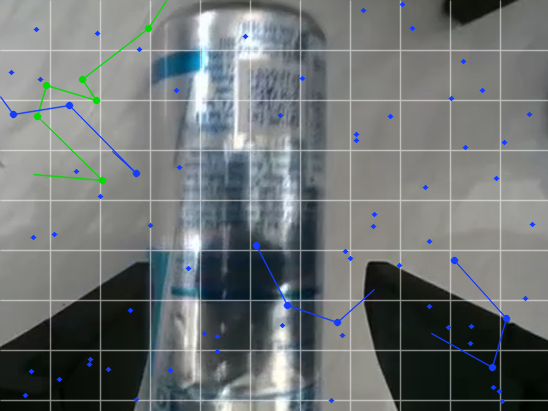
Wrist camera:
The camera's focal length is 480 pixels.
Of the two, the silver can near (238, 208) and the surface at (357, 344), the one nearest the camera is the silver can near (238, 208).
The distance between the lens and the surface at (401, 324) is 4 inches.
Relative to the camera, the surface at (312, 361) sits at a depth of 5 inches.
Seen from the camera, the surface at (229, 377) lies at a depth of 5 inches.
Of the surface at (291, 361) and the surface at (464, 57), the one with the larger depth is the surface at (464, 57).
